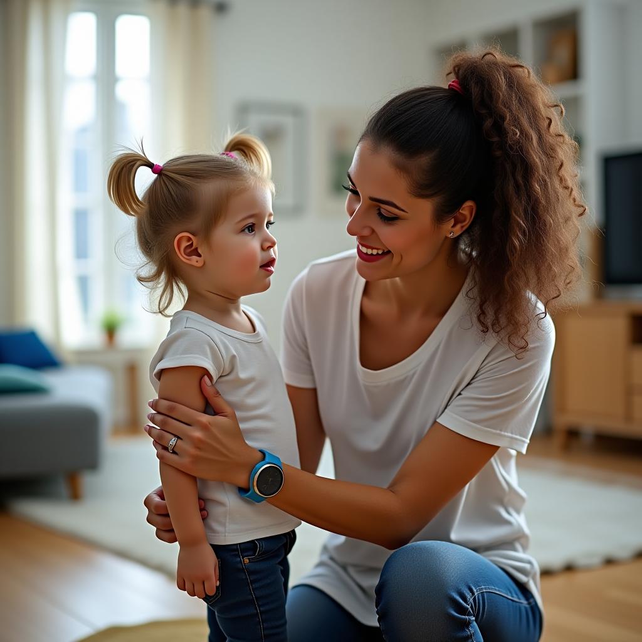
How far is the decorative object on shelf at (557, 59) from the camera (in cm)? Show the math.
Edges: (559, 29), (559, 84)
Actual size: about 36.0 cm
Size in pixels = 84 - 29 = 55 px
Focal length: about 910 px
Depth = focal length * actual size / size in pixels = 910 * 36.0 / 55 = 595.6 cm
